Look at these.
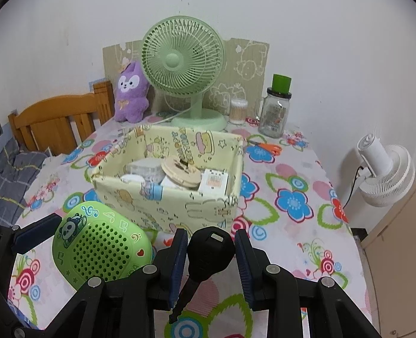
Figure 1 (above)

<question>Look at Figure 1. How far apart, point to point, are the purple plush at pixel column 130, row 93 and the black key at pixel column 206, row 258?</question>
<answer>Approximately 58.3 cm</answer>
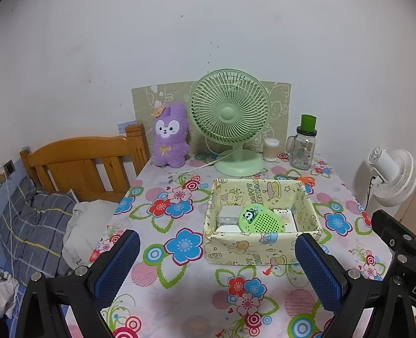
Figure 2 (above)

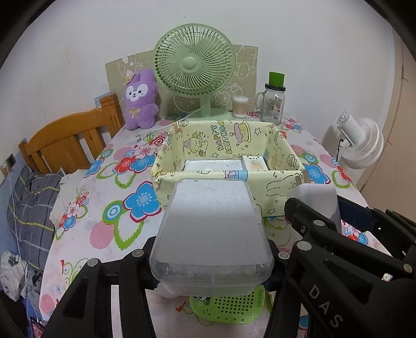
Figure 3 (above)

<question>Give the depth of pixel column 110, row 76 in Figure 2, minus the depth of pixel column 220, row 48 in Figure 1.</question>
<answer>26.4 cm</answer>
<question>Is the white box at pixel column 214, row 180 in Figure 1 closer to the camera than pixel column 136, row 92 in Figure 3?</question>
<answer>Yes</answer>
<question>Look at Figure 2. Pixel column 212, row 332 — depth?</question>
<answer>Approximately 20.4 cm</answer>
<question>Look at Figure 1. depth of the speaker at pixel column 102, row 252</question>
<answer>Approximately 10.9 cm</answer>
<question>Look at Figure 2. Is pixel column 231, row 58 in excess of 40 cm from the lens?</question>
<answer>Yes</answer>
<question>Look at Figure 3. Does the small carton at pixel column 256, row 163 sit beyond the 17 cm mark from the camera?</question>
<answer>Yes</answer>
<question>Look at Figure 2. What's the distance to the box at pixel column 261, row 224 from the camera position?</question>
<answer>Approximately 32.1 cm</answer>
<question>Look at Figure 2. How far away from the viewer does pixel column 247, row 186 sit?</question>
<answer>Approximately 39.4 cm</answer>
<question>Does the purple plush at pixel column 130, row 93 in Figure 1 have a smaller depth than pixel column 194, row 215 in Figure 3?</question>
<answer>No</answer>
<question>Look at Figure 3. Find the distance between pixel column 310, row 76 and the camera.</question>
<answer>Approximately 48.4 cm</answer>
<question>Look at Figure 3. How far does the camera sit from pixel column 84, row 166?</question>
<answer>Approximately 69.0 cm</answer>
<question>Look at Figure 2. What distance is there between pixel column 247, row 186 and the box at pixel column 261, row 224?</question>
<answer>Approximately 9.7 cm</answer>
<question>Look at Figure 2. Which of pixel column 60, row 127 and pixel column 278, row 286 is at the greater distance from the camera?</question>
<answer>Pixel column 60, row 127</answer>
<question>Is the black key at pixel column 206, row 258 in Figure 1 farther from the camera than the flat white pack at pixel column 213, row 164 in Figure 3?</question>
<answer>No</answer>
